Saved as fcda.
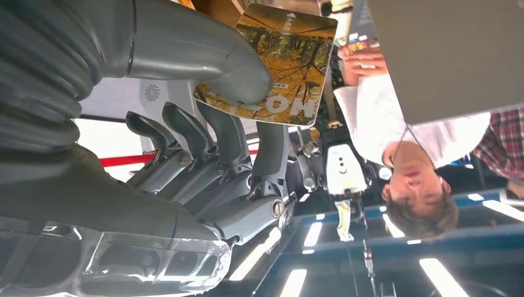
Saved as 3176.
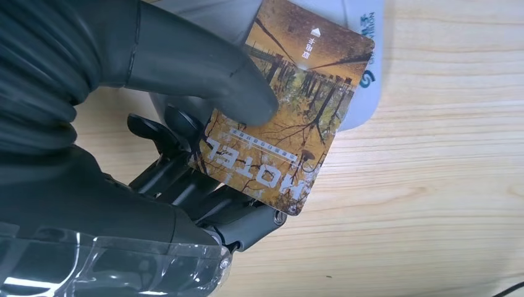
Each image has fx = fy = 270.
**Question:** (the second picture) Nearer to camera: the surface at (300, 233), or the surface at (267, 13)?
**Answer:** Of the surface at (300, 233) and the surface at (267, 13), the camera is closer to the surface at (267, 13).

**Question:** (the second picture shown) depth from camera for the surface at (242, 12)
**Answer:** The z-distance from the camera to the surface at (242, 12) is 141 millimetres.

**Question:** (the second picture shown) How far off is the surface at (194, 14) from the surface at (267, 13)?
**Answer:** The actual distance between the surface at (267, 13) and the surface at (194, 14) is close to 39 millimetres.

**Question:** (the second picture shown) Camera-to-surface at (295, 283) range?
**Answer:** Seen from the camera, the surface at (295, 283) lies at a depth of 269 millimetres.

